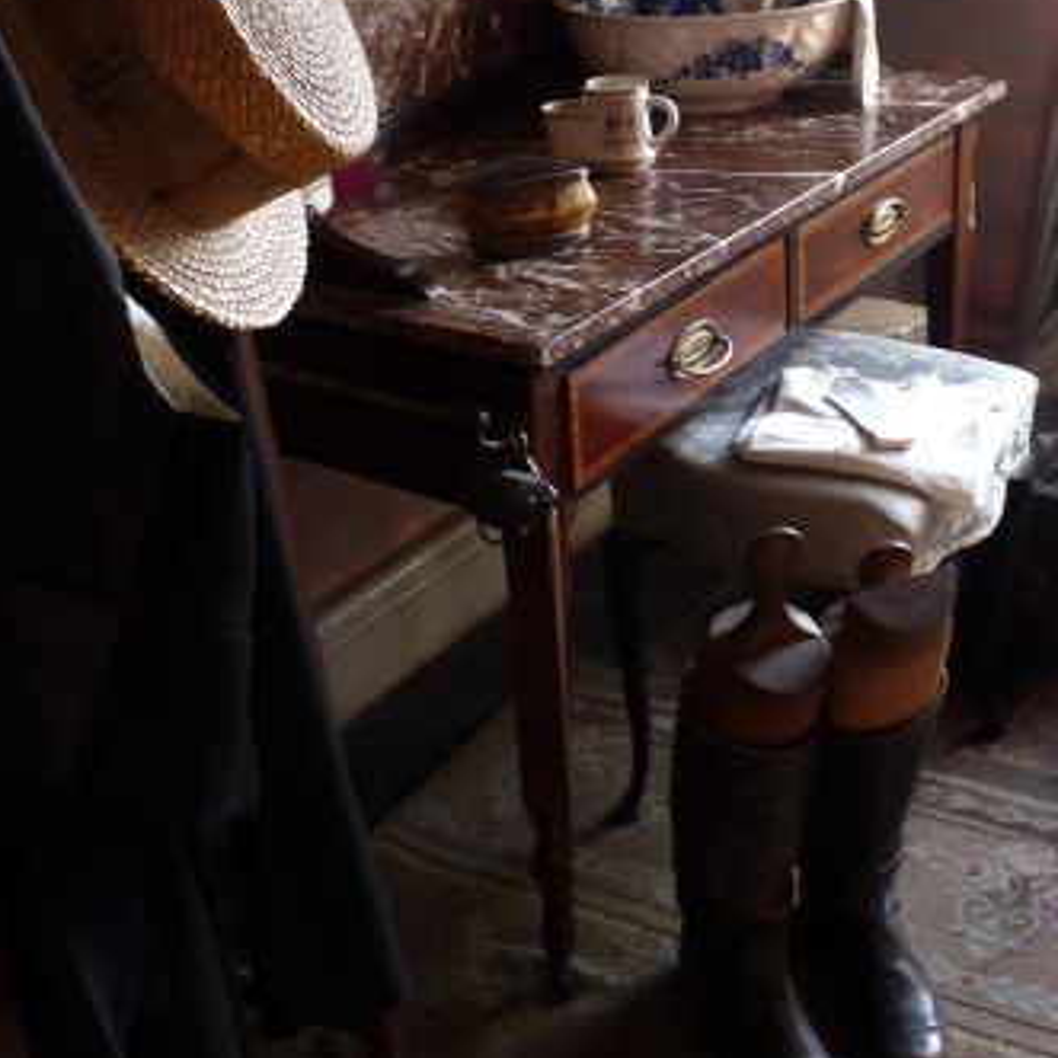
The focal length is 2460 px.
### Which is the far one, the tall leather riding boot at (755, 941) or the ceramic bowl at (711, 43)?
the ceramic bowl

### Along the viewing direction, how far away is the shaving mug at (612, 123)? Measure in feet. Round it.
8 feet

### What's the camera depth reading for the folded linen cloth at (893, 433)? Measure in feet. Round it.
8 feet

